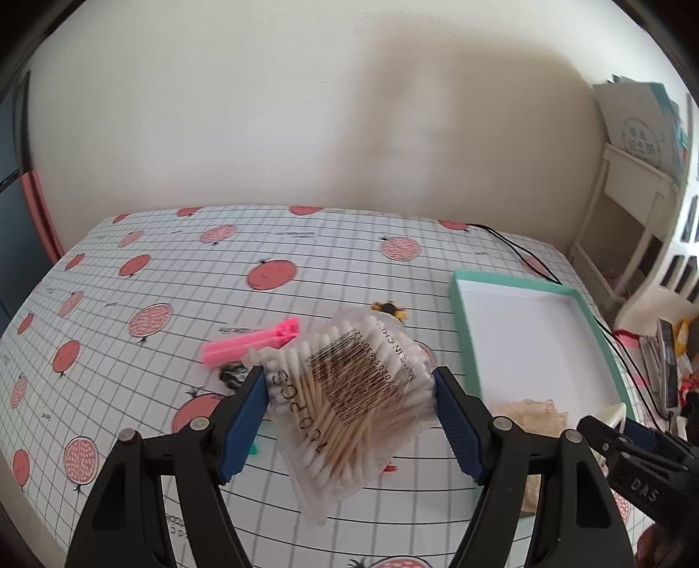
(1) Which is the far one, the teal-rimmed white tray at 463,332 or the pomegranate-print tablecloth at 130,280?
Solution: That would be the pomegranate-print tablecloth.
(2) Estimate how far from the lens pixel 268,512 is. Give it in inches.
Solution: 6.0 inches or so.
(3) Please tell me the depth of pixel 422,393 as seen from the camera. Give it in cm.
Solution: Maybe 10.0 centimeters.
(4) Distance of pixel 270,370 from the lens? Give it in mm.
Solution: Roughly 109 millimeters.
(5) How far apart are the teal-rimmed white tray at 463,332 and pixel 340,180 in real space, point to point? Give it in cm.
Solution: It's about 40.6 centimeters.
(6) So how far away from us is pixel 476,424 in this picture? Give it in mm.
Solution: Estimated at 70 millimeters.
